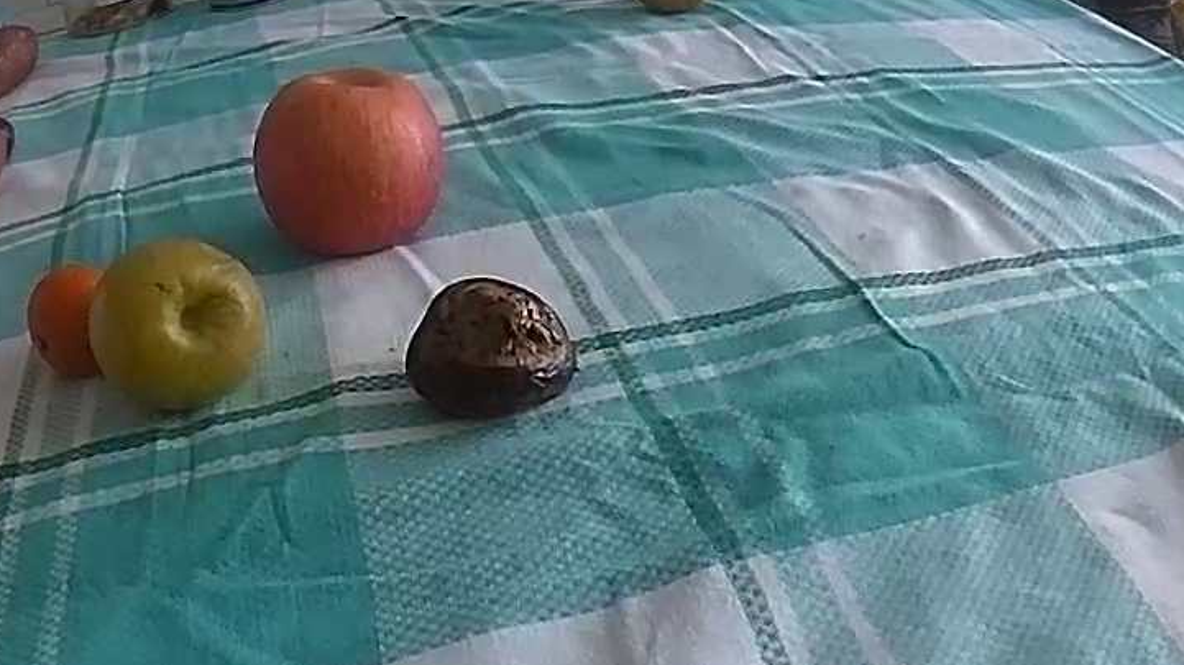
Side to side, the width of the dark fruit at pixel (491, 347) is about 0.044 meters.
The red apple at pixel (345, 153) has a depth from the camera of 0.311 meters.
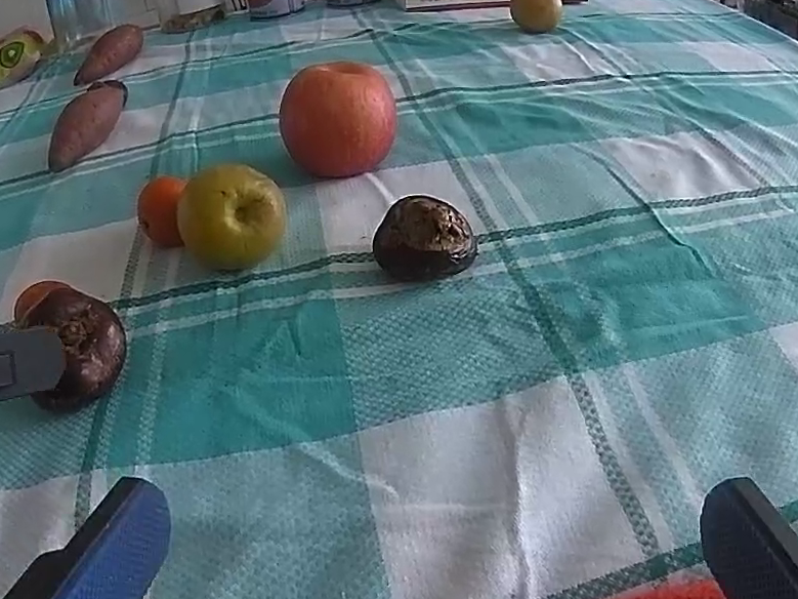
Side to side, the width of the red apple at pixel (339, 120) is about 0.064 meters.
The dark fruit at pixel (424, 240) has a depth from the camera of 0.260 meters.
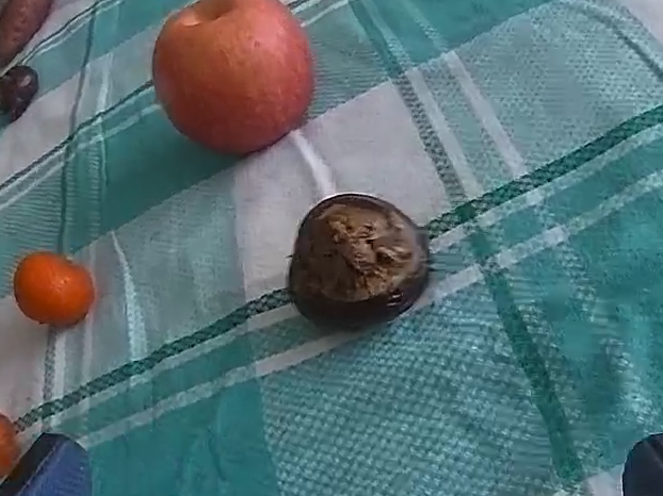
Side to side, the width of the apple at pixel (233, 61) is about 0.063 meters.
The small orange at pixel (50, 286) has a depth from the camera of 0.242 meters.
